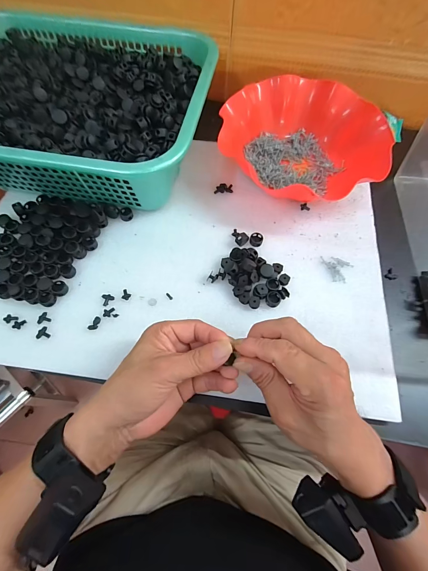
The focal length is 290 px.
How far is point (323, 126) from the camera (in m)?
0.391
